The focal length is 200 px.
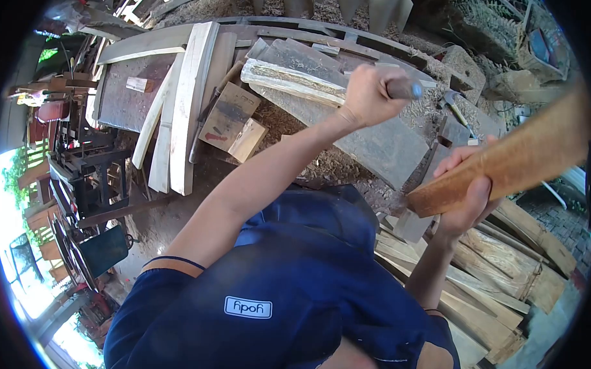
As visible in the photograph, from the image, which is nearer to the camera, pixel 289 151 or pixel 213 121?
pixel 289 151

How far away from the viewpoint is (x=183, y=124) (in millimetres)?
552

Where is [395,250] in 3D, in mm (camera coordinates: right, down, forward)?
(615, 408, 1070)

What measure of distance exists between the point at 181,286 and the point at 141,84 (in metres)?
0.845

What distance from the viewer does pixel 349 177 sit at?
59.0 centimetres

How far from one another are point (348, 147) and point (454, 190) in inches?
11.94

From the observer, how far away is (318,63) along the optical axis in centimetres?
39.0

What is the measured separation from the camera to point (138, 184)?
1397mm

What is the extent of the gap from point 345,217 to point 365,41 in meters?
0.639

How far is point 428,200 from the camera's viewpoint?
0.654 feet

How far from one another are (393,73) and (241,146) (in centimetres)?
47.5

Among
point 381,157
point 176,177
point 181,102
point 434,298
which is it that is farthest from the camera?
point 176,177

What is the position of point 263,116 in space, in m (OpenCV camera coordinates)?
(-0.099, -0.208, 0.576)

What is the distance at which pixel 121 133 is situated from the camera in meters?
1.386

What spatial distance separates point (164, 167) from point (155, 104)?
264 mm

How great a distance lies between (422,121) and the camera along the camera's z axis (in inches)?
19.84

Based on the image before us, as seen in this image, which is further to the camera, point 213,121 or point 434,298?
point 213,121

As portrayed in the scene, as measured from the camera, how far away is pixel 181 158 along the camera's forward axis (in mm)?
596

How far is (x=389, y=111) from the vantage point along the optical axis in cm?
21.7

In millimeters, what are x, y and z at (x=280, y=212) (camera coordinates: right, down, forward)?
(-26, 51, 357)

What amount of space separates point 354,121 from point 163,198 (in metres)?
1.737

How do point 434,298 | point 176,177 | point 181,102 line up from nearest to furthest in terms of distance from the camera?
point 434,298 → point 181,102 → point 176,177
